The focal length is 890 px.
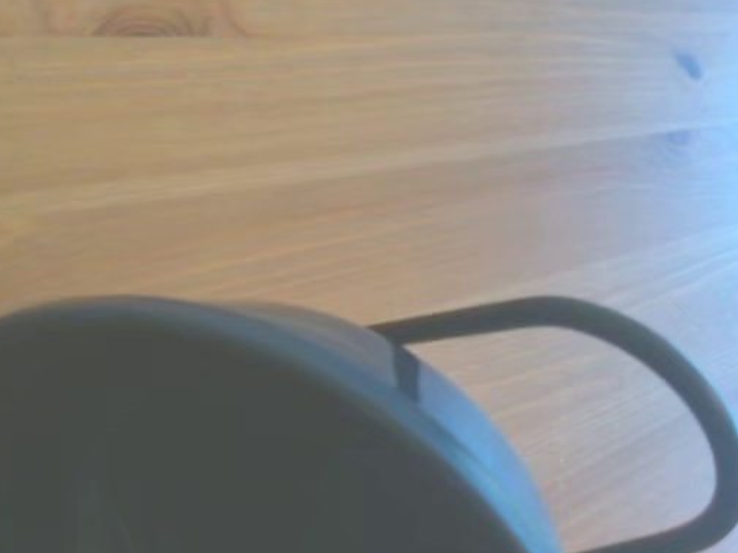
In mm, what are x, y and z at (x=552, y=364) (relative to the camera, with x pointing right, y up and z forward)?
(62, -30, 301)

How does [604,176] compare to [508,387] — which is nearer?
[508,387]

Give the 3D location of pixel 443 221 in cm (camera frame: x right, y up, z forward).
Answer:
(2.4, 1.8, 28.8)

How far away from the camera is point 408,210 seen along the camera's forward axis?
0.922 ft

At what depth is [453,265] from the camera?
28.6 cm

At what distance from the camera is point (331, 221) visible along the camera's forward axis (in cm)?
26.2

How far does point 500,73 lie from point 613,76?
0.067 metres

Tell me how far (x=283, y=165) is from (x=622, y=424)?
151 mm

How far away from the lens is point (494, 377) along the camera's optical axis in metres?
0.284

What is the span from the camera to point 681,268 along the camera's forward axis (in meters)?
0.357

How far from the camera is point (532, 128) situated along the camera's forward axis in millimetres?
327

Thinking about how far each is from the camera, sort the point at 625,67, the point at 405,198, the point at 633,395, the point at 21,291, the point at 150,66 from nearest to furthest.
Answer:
the point at 21,291 → the point at 150,66 → the point at 405,198 → the point at 633,395 → the point at 625,67

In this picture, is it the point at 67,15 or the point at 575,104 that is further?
the point at 575,104

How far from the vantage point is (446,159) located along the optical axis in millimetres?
297

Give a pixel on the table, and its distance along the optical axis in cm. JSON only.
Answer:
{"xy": [358, 138], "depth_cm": 27.7}

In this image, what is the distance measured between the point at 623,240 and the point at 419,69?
106 millimetres

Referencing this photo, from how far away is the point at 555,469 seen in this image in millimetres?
288

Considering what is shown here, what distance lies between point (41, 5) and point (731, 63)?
0.324 metres
